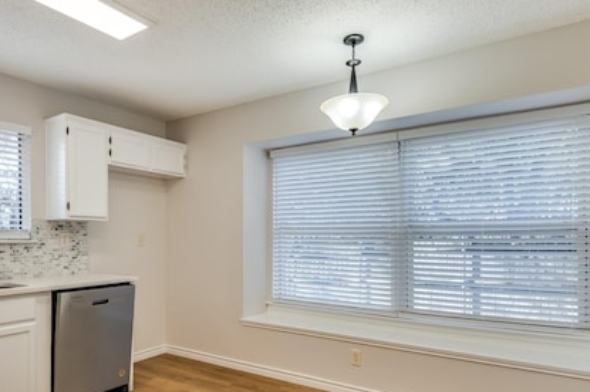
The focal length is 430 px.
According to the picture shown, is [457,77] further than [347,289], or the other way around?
[347,289]

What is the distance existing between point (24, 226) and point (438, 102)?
3.15 m

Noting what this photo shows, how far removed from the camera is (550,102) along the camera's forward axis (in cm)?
295

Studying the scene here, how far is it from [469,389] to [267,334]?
61.9 inches

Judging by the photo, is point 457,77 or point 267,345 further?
point 267,345

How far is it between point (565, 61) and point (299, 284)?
8.19 ft

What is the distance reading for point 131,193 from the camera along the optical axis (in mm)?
3984

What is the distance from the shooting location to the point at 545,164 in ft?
9.94

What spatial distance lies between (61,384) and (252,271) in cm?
183

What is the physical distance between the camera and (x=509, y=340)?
304 centimetres

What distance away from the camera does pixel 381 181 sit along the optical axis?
3.57 metres

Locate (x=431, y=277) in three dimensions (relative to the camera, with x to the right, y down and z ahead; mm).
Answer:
(1004, 623, 3324)

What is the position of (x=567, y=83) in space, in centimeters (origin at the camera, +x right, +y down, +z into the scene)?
(155, -64, 273)

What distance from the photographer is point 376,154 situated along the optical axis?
3.61 m

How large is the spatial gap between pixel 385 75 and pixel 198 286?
251 cm

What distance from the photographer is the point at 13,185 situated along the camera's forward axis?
302 centimetres

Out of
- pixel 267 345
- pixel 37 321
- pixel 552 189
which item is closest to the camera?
pixel 37 321

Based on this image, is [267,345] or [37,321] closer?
[37,321]

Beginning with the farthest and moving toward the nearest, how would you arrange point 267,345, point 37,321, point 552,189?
point 267,345 → point 552,189 → point 37,321

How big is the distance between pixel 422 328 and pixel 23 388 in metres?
2.81

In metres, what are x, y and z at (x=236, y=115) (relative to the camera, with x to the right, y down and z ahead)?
(-0.56, -0.74, 3.98)

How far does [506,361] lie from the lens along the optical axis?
2723 mm

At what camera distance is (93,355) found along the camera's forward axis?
279cm
